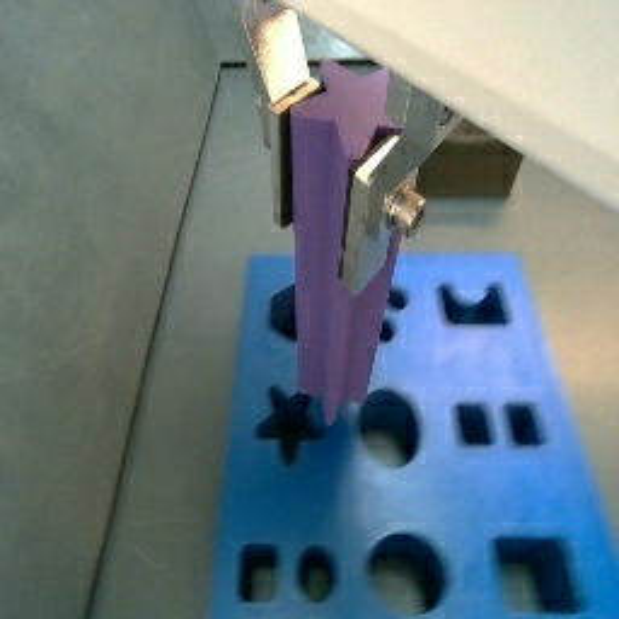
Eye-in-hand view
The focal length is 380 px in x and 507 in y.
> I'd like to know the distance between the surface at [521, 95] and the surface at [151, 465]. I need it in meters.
0.306 metres.
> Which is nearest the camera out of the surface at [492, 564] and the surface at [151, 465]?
The surface at [492, 564].
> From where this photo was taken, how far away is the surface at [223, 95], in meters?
0.550 metres.
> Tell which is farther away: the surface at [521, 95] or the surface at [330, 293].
The surface at [330, 293].
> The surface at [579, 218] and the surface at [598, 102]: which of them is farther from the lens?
The surface at [579, 218].
